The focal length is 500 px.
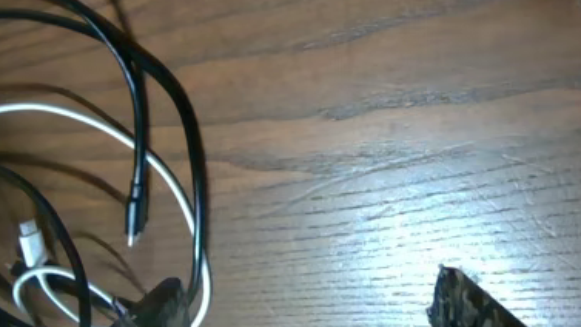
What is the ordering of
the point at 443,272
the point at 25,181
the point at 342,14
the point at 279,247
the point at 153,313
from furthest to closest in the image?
1. the point at 25,181
2. the point at 279,247
3. the point at 443,272
4. the point at 342,14
5. the point at 153,313

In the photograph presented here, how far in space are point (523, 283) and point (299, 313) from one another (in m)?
0.092

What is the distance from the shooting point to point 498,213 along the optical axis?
0.171 meters

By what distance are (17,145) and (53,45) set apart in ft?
0.199

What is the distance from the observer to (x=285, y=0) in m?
0.172

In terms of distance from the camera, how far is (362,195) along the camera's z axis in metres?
0.187

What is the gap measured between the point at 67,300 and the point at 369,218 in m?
0.181

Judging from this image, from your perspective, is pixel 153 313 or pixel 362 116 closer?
pixel 153 313

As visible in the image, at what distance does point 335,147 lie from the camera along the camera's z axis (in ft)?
0.605

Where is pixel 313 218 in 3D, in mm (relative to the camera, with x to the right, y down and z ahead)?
(9, 21, 199)

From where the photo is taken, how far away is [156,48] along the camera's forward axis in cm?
19.8

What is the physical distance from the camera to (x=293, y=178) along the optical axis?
7.70 inches

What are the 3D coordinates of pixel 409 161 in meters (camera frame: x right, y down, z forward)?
(0.042, -0.001, 0.176)

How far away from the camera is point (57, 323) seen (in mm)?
285

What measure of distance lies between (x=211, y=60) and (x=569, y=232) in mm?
140

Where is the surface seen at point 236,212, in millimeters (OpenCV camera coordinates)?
(-22, 20, 212)

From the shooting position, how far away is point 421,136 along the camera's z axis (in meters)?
0.171

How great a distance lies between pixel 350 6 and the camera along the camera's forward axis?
0.165m

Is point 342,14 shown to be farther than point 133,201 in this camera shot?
No

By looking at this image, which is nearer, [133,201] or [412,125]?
[412,125]

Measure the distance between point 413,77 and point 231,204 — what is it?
0.303ft

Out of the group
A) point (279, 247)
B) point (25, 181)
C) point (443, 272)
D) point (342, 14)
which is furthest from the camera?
point (25, 181)

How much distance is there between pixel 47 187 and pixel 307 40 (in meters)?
0.157
